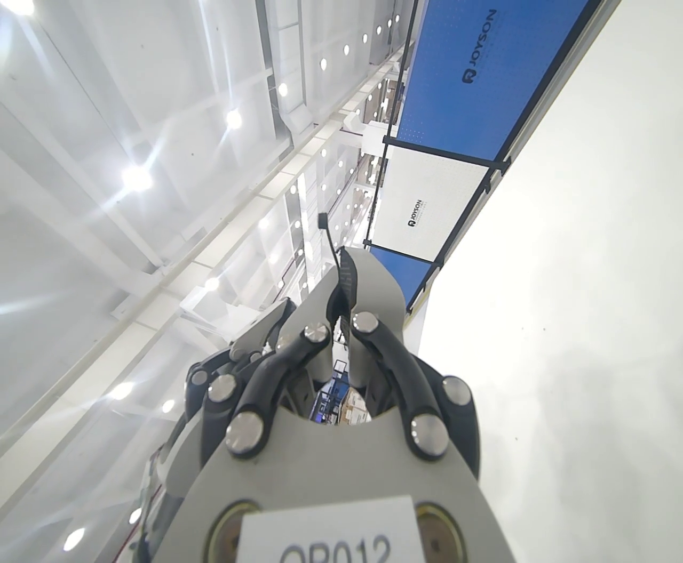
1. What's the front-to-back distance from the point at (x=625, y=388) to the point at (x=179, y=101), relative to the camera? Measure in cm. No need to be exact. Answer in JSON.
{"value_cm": 531}
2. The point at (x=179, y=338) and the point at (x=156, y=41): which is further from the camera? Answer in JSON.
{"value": "point at (x=179, y=338)"}
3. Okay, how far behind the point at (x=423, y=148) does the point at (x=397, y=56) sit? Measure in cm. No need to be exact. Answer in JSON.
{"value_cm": 900}
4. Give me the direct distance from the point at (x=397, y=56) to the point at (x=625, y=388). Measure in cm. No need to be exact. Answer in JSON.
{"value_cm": 1524}
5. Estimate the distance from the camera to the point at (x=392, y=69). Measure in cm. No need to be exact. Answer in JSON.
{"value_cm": 1110}
